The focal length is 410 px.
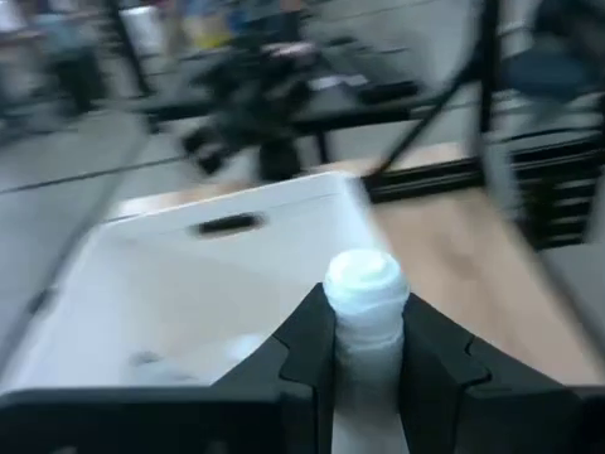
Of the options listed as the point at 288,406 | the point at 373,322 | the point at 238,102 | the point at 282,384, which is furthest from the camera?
the point at 238,102

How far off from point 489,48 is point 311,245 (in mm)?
407

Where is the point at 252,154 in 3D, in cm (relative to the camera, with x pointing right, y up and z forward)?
(-6.3, 9.3, 53.0)

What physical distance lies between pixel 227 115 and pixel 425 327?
18.68 inches

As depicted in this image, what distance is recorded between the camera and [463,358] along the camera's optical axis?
0.211ft

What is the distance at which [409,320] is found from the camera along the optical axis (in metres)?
0.082

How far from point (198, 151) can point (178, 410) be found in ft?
1.746

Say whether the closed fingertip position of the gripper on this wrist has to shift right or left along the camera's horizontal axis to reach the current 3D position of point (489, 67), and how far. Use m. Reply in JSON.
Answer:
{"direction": "right", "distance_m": 0.271}

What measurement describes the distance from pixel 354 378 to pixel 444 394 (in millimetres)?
26

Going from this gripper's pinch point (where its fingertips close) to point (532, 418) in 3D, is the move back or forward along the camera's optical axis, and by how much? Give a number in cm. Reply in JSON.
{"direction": "back", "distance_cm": 6.8}

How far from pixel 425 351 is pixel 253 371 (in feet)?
0.098

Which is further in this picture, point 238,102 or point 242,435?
point 238,102

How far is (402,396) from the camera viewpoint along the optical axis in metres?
0.083

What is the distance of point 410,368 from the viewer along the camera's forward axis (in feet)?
0.255

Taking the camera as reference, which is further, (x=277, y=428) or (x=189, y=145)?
(x=189, y=145)

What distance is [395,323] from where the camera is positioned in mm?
84

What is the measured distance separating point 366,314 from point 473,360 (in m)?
0.024

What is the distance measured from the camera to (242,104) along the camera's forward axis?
0.503 metres

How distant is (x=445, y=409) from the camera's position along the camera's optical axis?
6.2cm

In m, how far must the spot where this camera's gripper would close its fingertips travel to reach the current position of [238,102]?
0.440

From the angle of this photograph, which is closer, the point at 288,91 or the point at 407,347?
the point at 407,347

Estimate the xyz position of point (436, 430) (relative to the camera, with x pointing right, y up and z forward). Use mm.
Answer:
(22, -34, 65)

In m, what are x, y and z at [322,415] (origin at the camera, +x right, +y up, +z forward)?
(0.003, -0.029, 0.062)

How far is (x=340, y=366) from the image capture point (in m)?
0.084

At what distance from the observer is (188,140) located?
54.2 centimetres

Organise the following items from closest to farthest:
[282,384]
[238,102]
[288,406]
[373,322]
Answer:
1. [288,406]
2. [282,384]
3. [373,322]
4. [238,102]

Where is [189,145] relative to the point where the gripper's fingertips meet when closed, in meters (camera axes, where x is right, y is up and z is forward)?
(-0.163, 0.126, 0.433)
